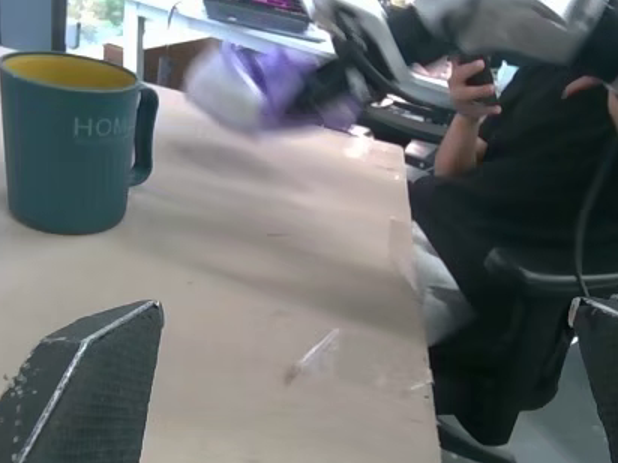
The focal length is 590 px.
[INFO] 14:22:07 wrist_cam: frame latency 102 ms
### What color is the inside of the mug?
The inside of the mug is yellow.

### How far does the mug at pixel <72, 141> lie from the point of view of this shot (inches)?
13.5 inches

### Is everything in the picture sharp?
No, the robot arm and the purple and white object near the top are badly blurred by motion.

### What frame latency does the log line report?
102 ms

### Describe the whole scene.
A mug stands on a worn, light-colored table, with dark gripper fingers at the lower corners of the view. A blurry arm reaches in from the upper right near a purple and white object. Behind it, a person in dark clothes sits on a chair, and part of a laptop is visible on another table.

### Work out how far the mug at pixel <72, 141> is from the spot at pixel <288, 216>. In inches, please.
6.8 inches

